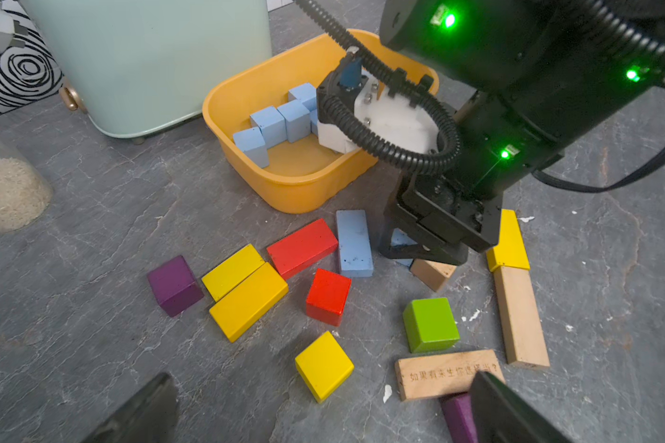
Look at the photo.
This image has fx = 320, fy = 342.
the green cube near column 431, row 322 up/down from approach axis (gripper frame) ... Down 95 mm
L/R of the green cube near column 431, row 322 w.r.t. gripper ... Right
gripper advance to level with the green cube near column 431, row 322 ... 108 mm
